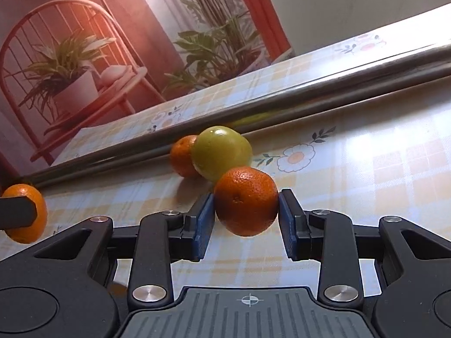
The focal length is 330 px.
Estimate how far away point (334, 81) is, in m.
0.258
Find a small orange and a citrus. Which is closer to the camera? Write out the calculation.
Small orange: pixel (183, 156), depth ≈ 28.1 cm
Citrus: pixel (221, 153), depth ≈ 24.4 cm
Depths: 24.4 < 28.1
Closer to the camera: citrus
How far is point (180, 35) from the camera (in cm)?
99.7
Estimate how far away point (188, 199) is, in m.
0.273
